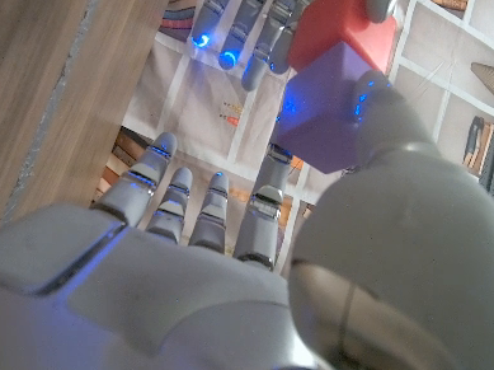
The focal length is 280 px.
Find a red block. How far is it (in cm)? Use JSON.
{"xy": [334, 20], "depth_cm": 14.7}
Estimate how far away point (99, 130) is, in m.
0.422
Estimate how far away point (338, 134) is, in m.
0.129
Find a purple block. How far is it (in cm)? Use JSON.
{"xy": [318, 116], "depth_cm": 12.7}
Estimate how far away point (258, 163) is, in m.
0.581
